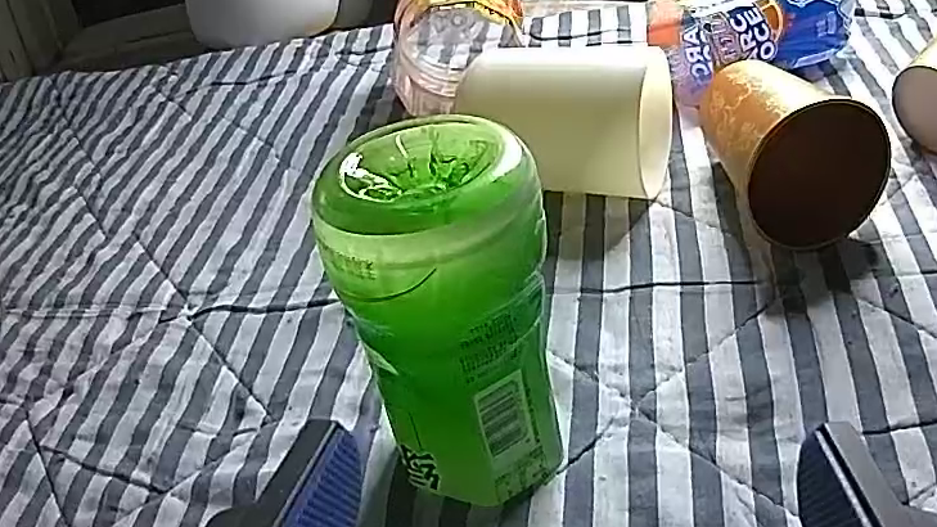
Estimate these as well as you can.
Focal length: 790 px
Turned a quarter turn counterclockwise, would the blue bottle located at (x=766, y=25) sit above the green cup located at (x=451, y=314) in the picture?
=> yes
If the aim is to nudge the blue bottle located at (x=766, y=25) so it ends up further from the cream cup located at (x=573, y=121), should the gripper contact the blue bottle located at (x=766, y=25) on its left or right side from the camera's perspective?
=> left
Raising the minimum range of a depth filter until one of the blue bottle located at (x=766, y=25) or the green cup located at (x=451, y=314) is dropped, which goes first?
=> the green cup
